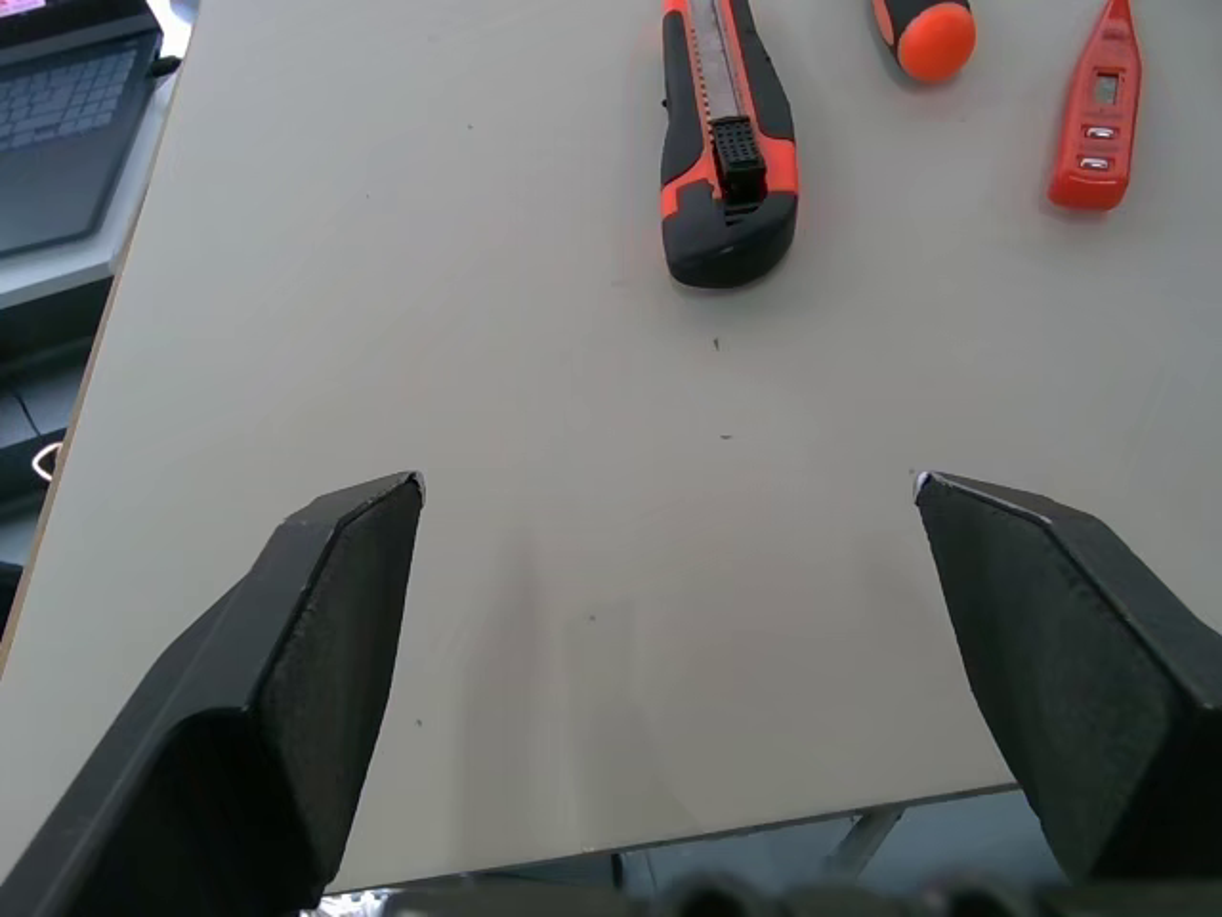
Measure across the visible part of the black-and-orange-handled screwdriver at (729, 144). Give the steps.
Real size ≈ 3.6 cm
Edges: (665, 144), (795, 144)
Size in pixels = 795 - 665 = 130 px
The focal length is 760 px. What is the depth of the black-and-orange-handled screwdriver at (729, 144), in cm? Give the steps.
Distance = focal length · real size / size in pixels = 760 · 3.6 / 130 = 21.0 cm
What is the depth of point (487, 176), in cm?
23.6
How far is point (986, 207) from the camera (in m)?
0.198
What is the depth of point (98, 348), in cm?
23.2
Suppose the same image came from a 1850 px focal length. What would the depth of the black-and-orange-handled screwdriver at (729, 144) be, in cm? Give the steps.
Distance = focal length · real size / size in pixels = 1850 · 3.6 / 130 = 51.2 cm
